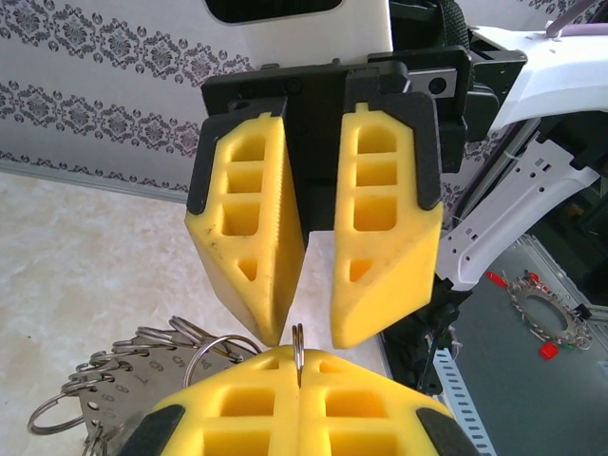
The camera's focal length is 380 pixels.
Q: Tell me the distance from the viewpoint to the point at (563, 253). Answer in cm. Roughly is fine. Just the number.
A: 273
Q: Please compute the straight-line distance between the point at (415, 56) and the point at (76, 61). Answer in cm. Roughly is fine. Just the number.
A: 60
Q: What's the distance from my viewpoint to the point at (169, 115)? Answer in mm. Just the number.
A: 634
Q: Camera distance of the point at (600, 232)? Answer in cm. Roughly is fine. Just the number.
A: 297
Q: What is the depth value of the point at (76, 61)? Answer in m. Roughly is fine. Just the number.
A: 0.56
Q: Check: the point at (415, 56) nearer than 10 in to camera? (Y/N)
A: Y.
